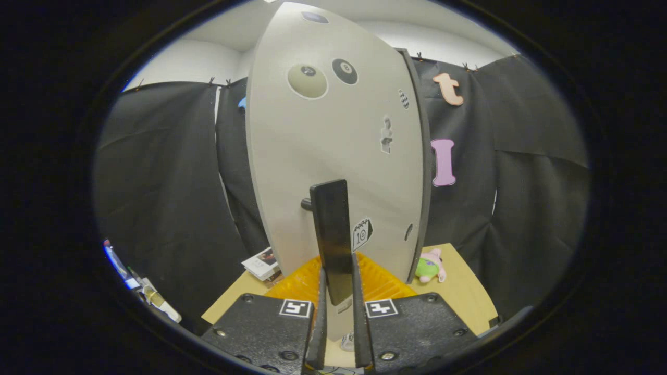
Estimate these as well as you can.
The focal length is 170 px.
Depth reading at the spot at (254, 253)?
The camera is 103.4 cm from the spot at (254, 253).
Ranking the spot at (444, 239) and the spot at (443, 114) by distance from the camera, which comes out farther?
The spot at (444, 239) is further away.
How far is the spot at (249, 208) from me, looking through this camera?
Somewhere near 93.8 cm.
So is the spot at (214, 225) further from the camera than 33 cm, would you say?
yes
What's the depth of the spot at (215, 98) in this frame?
Estimated at 73.5 cm.
